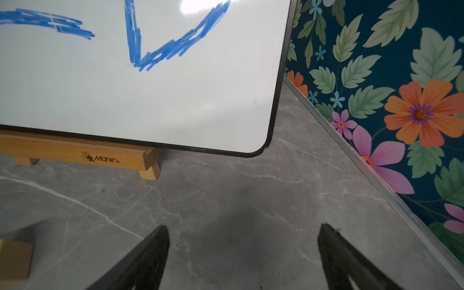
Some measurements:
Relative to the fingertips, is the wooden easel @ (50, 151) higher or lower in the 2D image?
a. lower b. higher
b.
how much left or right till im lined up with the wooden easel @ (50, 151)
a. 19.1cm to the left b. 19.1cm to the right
a.
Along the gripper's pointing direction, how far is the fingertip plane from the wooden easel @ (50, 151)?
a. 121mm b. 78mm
b.
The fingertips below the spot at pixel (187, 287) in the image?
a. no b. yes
a.
